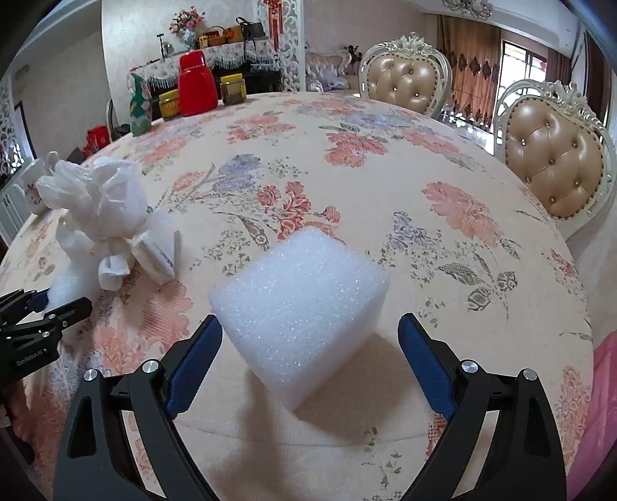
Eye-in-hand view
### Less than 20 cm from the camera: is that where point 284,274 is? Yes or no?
yes

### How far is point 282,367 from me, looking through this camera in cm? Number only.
7.4

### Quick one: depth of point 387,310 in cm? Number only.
15.0

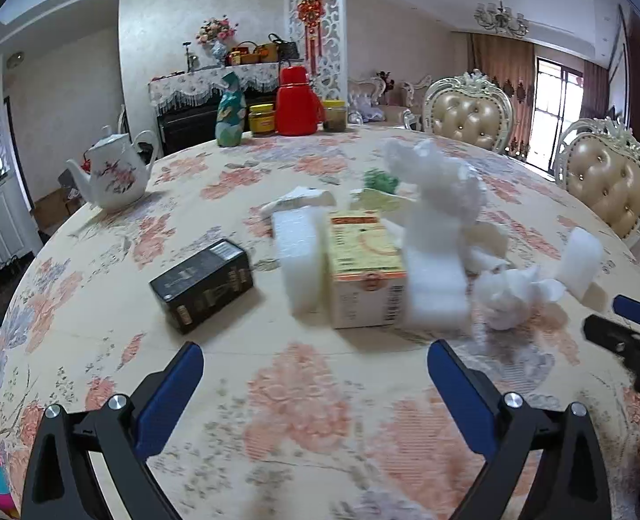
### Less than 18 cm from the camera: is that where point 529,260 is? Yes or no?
no

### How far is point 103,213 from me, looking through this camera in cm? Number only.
42.5

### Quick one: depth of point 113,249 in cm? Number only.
31.2

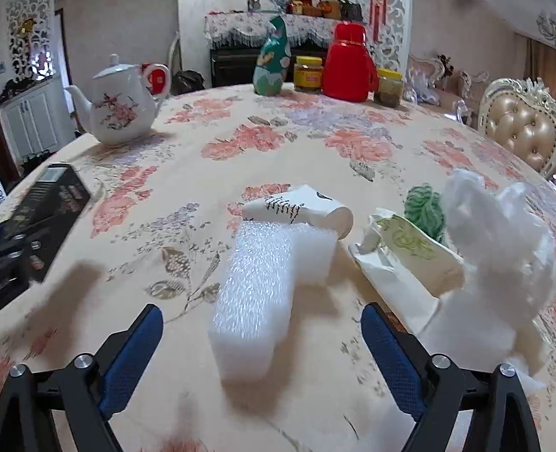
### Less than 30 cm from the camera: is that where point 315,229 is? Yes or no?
yes

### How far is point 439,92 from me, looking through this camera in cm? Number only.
248.6

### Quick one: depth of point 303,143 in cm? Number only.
39.7

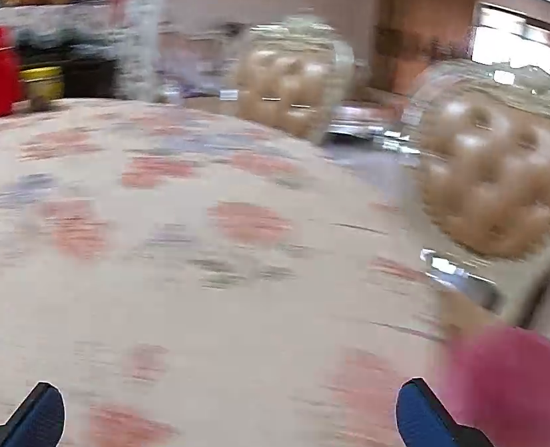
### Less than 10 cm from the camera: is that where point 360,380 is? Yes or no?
no

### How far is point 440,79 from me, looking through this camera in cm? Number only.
97.6

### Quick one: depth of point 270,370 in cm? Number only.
24.5

